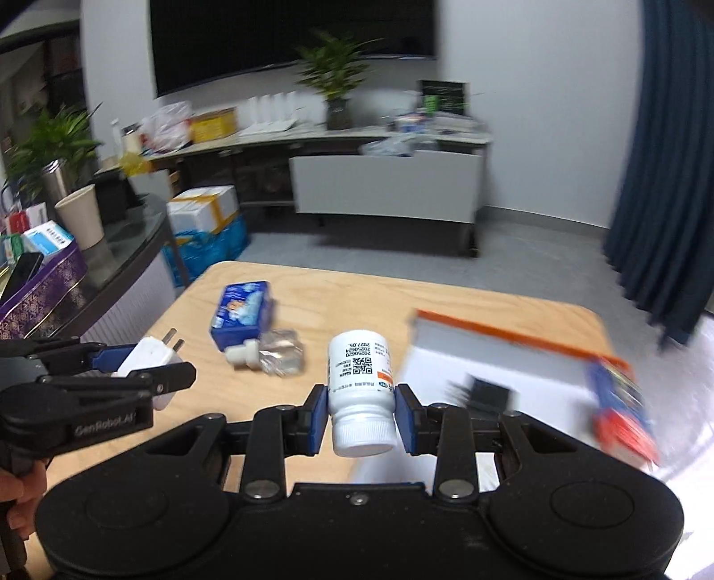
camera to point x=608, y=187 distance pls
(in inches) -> 46.2 inches.
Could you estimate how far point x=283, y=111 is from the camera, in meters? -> 1.236 meters.
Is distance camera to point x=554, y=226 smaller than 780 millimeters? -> No.
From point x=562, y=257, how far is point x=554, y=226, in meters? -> 0.278 meters.
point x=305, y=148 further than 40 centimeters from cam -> Yes.
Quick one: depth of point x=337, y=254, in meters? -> 1.249 meters.
